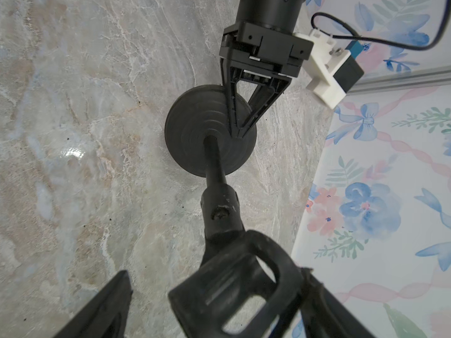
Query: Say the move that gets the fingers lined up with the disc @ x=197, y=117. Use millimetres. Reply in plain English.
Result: Roughly 24 mm left and 22 mm up.
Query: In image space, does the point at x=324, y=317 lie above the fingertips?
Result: No.
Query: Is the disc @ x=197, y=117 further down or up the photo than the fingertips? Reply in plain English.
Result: In the photo, the disc @ x=197, y=117 appears further up.
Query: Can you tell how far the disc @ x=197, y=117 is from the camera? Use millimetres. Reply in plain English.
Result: Somewhere near 236 mm.
